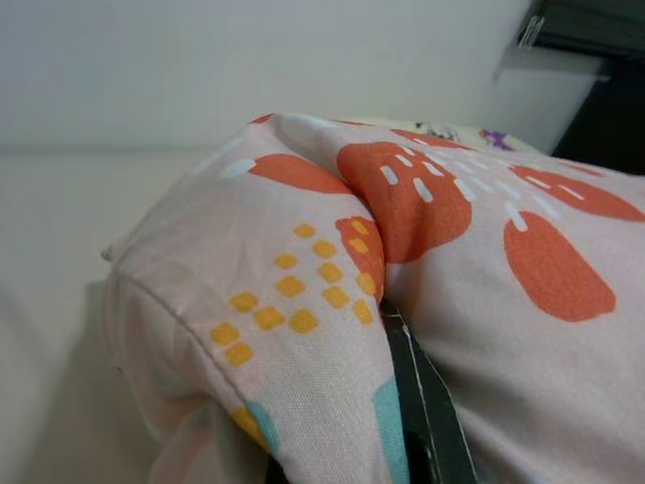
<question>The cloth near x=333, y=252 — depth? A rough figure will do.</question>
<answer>Its depth is about 87 mm.</answer>
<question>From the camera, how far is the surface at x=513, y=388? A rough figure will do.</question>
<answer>Around 78 mm.</answer>
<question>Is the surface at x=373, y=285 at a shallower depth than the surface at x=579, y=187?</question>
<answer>Yes</answer>
